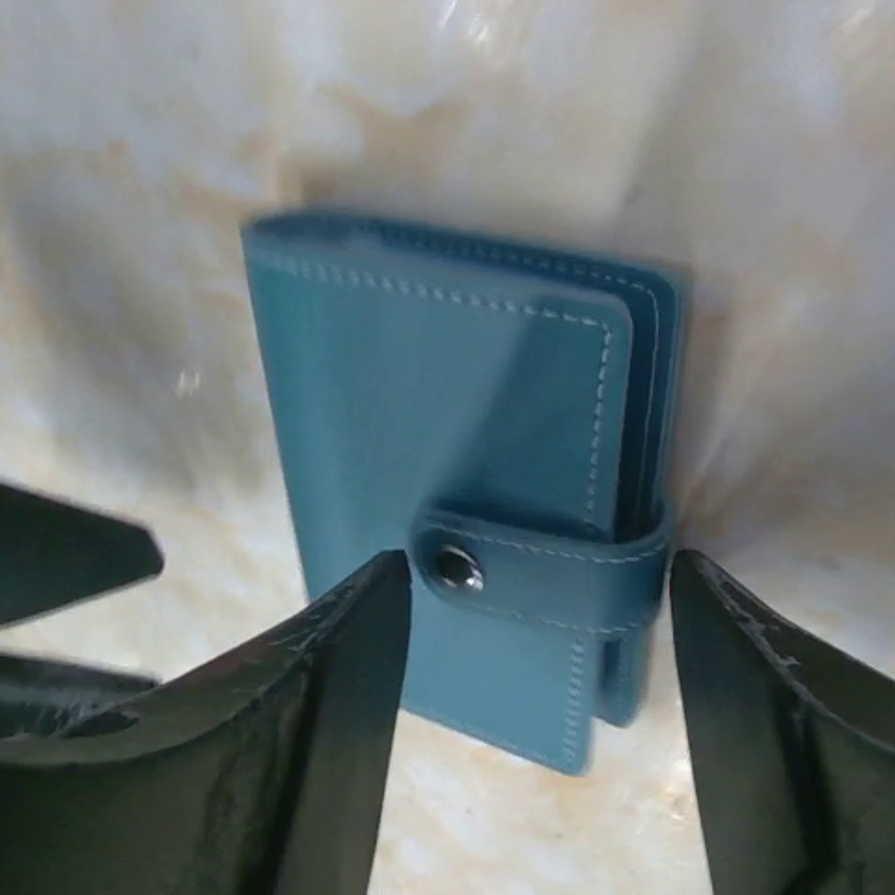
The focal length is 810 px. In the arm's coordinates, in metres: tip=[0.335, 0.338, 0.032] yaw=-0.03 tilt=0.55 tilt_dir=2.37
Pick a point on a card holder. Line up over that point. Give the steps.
Card holder: pixel (470, 353)
Where the gripper would land: (540, 564)
Offset right in the image ≈ -0.007 m
Offset up in the image ≈ 0.044 m
Image right, in the arm's axes = (cos(yaw), sin(yaw)) = (cos(-0.03), sin(-0.03)) = (1.000, -0.030)
Image up, in the arm's axes = (-sin(yaw), cos(yaw)) = (0.030, 1.000)
Move = offset right × image right + offset up × image up = -0.007 × (1.000, -0.030) + 0.044 × (0.030, 1.000) = (-0.006, 0.044) m
Goal = tip + move = (0.335, 0.338) + (-0.006, 0.044) = (0.329, 0.382) m
Distance to move = √((-0.006)² + 0.044²) = 0.044 m
Lined up to begin with (within 0.02 m)? 0.044 ≥ 0.02, so no
